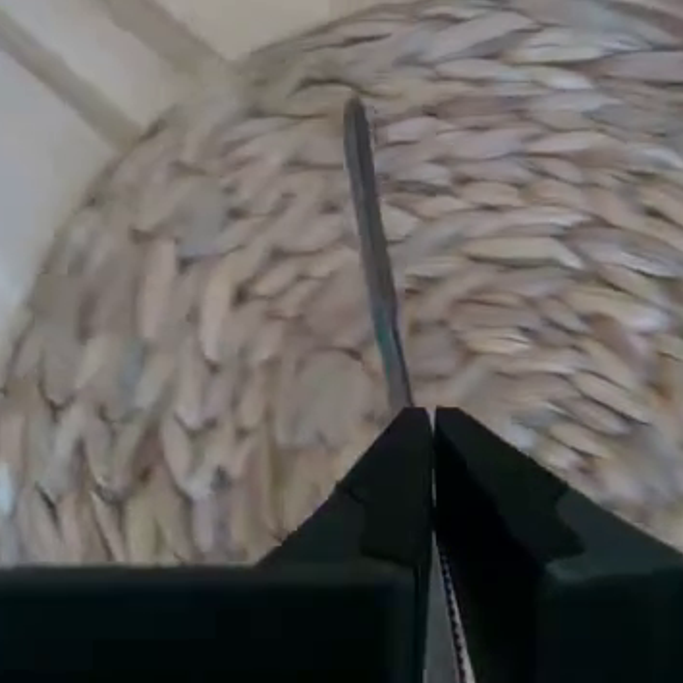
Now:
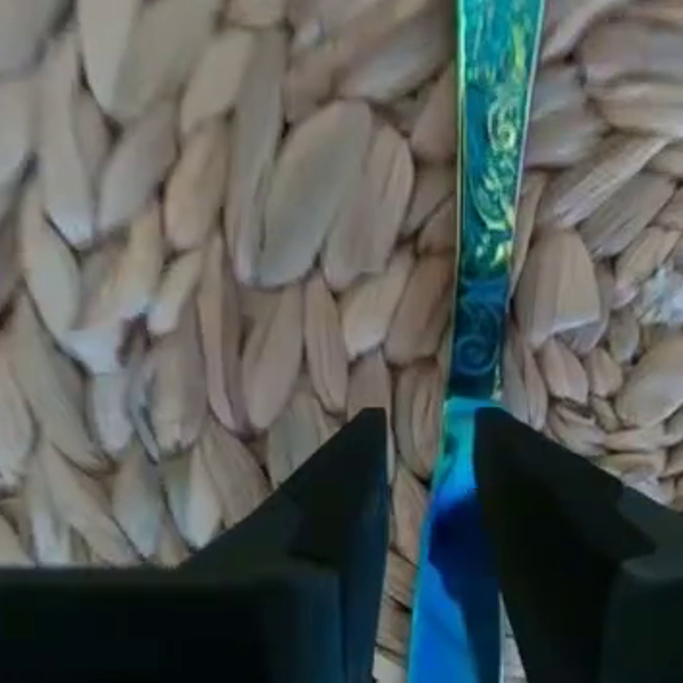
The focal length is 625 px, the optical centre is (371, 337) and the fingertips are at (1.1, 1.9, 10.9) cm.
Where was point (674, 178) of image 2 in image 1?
[506, 375]
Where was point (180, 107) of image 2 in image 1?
[246, 357]
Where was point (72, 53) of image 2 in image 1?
[194, 334]
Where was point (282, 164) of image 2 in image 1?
[299, 383]
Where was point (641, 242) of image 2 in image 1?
[494, 408]
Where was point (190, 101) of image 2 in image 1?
[253, 353]
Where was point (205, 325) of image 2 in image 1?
[258, 472]
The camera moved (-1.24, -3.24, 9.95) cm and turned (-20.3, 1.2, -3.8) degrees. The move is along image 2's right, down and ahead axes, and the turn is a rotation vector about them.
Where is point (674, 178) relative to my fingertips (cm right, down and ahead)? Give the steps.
Same point in image 1: (506, 375)
Lens distortion: small
With the camera's turn undone = (506, 375) rotated by (20.3, -1.2, 3.8) degrees = (502, 158)
Disparity in x = 502 − 674 = -172 px
Pixels from centre = 502 − 371 = 131 px
Depth = (focal length × move right − pixels from centre × move ahead) / disparity = (625 × (-1.24) − 131 × 9.95) / (-172) = (-775 − 1303.45) / (-172) = -2078.45 / (-172) = 12.1 cm
Right of the camera = (x − centre x) × depth / focal length = (674 − 371) × 12.1 / 625 = 5.9 cm
Down from the camera = (y − centre y) × depth / focal length = (178 − 337) × 12.1 / 625 = -3.1 cm
Offset = (right, down, depth) − fingertips = (5.9, -3.1, 12.1) − (1.1, 1.9, 10.9) = (4.8, -5.0, 1.2) cm
Between the fingers? no
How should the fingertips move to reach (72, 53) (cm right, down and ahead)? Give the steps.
Same point in image 1: (194, 334)
Lens distortion: small
With the camera's turn undone = (194, 334) rotated by (20.3, -1.2, 3.8) degrees = (175, 88)
Disparity in x = 175 − 72 = 103 px
Pixels from centre = 175 − 371 = -196 px
Depth = (focal length × move right − pixels from centre × move ahead) / disparity = (625 × (-1.24) − (-196) × 9.95) / 103 = (-775 − (-1950.2)) / 103 = 1175.2 / 103 = 11.4 cm
Right of the camera = (x − centre x) × depth / focal length = (72 − 371) × 11.4 / 625 = -5.5 cm
Down from the camera = (y − centre y) × depth / focal length = (53 − 337) × 11.4 / 625 = -5.2 cm
Offset = (right, down, depth) − fingertips = (-5.5, -5.2, 11.4) − (1.1, 1.9, 10.9) = (-6.6, -7.1, 0.5) cm
Between the fingers? no
